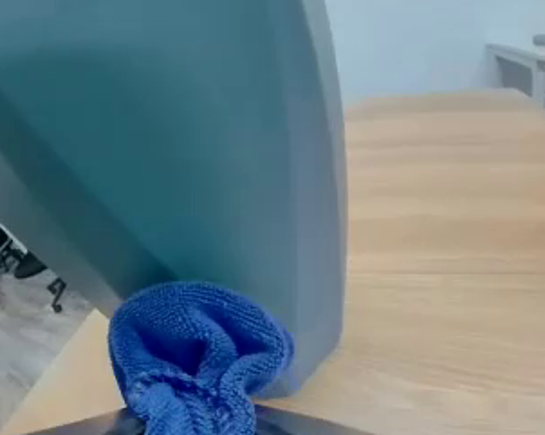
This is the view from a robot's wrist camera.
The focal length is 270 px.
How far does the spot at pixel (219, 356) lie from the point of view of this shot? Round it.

9 cm

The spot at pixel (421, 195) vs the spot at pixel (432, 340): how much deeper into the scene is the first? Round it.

14 cm

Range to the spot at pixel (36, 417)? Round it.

19 cm

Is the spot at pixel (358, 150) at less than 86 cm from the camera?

Yes

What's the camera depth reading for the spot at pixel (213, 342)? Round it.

9 cm

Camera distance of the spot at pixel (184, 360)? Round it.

9 cm

